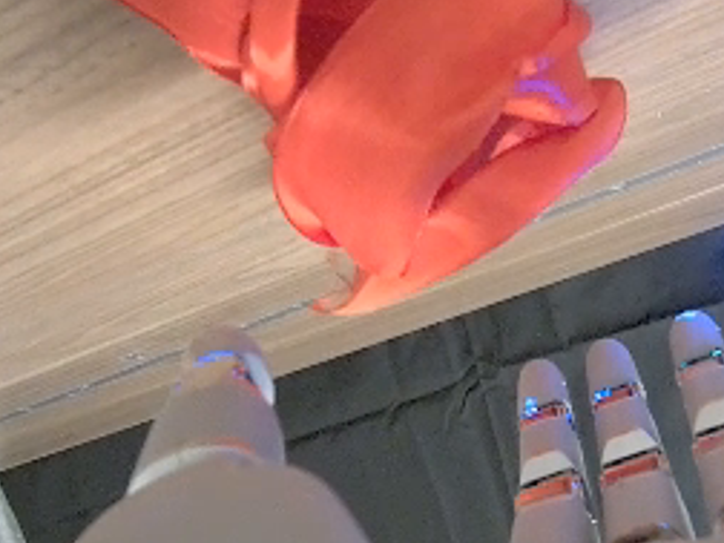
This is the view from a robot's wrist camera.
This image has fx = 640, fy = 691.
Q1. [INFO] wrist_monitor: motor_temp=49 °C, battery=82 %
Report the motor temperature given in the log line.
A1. 49 °C

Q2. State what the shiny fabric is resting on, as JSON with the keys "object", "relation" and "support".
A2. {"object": "shiny fabric", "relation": "on", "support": "wood-grain surface"}

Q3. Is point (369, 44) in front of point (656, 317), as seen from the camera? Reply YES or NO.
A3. YES

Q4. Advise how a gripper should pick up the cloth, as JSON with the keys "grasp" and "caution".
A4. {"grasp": "pinch a raised fold gently between the fingers", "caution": "lift slowly, since smooth fabric may slip or snag"}

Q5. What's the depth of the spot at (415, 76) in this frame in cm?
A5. ~14.4 centimeters

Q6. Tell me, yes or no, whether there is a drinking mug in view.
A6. No, there isn't.

